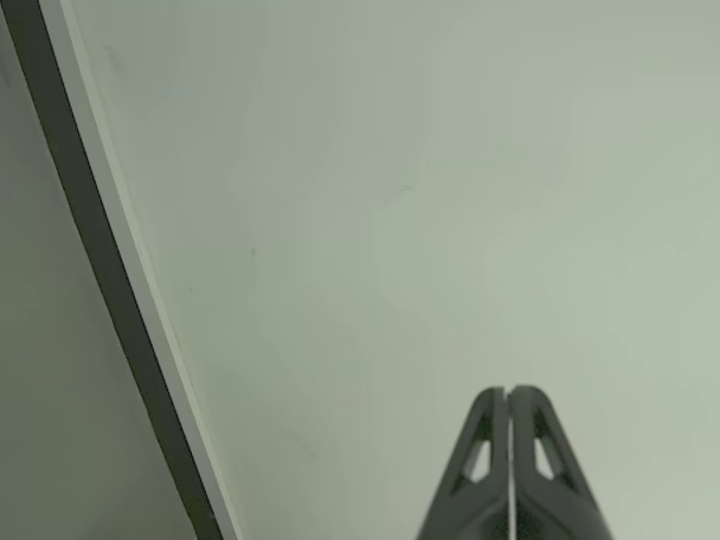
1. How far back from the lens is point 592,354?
Approximately 67.2 centimetres.
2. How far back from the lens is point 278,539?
Approximately 92.1 centimetres.
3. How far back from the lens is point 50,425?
Approximately 70.4 centimetres.
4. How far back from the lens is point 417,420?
Approximately 76.8 centimetres.
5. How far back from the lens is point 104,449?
Approximately 77.9 centimetres.
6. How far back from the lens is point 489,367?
Approximately 71.1 centimetres.
